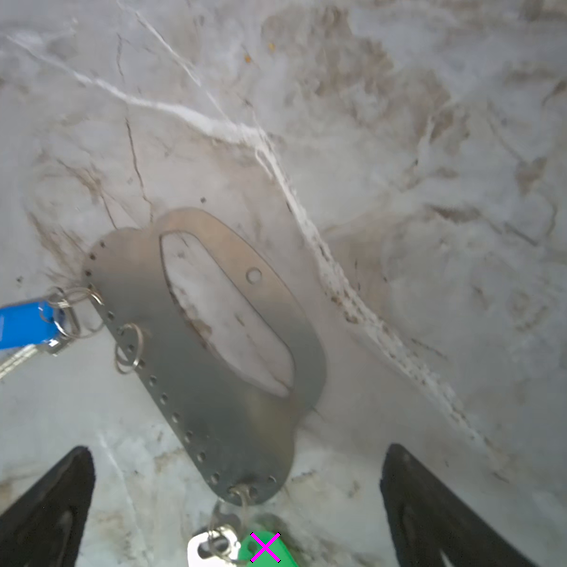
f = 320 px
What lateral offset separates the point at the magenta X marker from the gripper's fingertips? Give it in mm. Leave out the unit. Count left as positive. -13
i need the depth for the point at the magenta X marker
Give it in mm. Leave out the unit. 131
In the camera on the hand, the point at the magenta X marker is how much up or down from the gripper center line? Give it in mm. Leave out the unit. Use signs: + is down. 63
